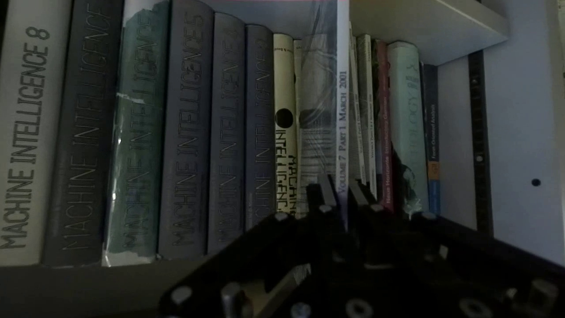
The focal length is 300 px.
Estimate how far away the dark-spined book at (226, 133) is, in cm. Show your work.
Real size: about 3.7 cm
Edge pixels: (210, 133), (244, 133)
Size in the image = 244 - 210 = 34 px
Distance = focal length * real size / size in the image = 300 * 3.7 / 34 = 32.6 cm
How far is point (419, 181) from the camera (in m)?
0.35
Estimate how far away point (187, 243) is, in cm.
27.8
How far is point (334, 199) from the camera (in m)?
0.14
